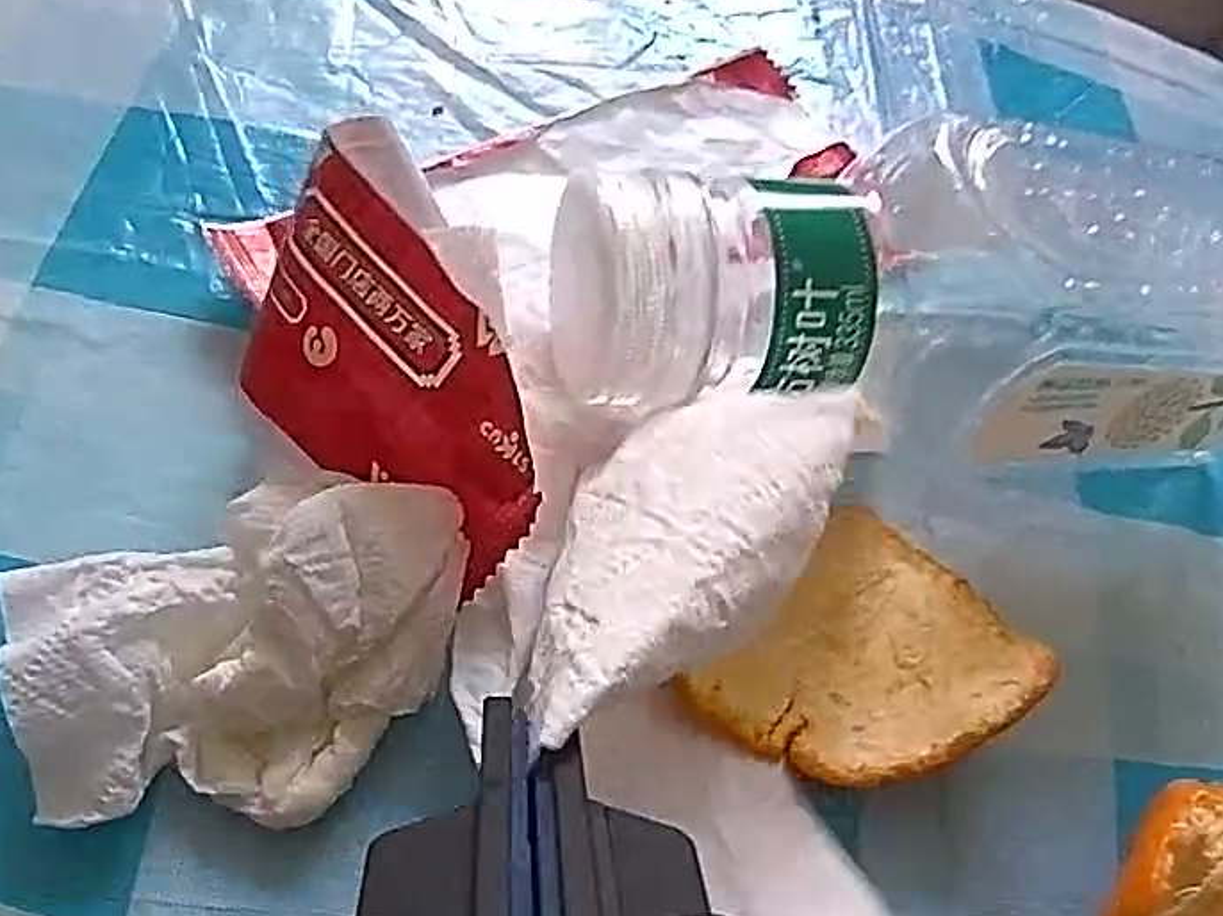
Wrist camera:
i wonder if the white tissue near [259, 665] is wider than 0.06 m
True or false?
false

At what distance from the camera does the white tissue near [259, 665] appear? Use m.
~0.151 m

